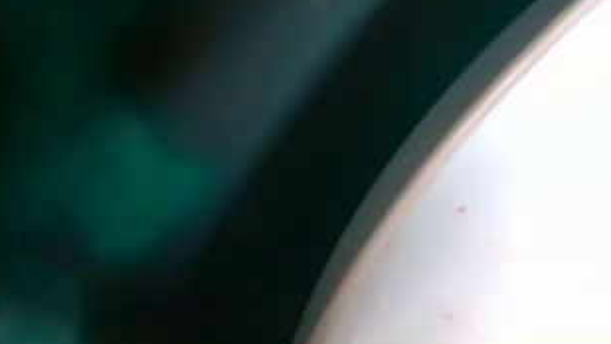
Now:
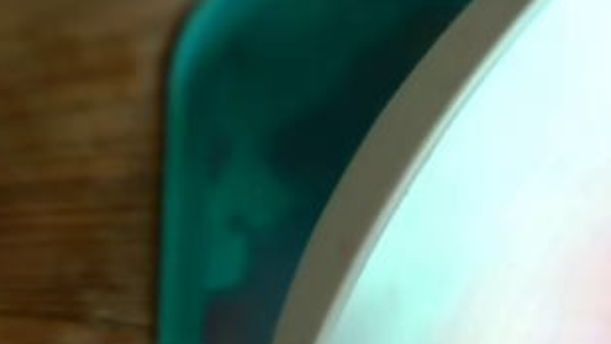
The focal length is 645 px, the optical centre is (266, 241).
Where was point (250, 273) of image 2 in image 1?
out of view
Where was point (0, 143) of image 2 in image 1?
out of view
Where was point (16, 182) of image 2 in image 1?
out of view
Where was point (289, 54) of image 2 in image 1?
out of view
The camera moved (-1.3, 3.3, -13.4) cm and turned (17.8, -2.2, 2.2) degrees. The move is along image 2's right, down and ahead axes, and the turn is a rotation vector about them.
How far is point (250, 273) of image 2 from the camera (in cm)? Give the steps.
In image 1: out of view, so can't triangulate
Depth by eye ~ 22.0 cm
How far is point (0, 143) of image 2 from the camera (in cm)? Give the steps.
In image 1: out of view, so can't triangulate
Depth by eye ~ 20.3 cm
